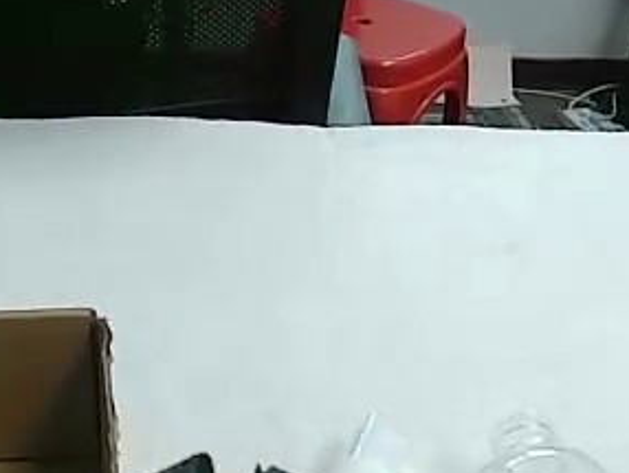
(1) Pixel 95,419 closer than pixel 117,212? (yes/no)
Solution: Yes.
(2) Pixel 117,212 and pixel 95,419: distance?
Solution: 14.2 centimeters.
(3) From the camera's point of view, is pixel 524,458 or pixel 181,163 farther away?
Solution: Pixel 181,163.
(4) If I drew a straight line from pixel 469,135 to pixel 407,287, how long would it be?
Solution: 13.0 centimeters.
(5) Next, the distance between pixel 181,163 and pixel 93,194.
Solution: 4.4 centimeters.
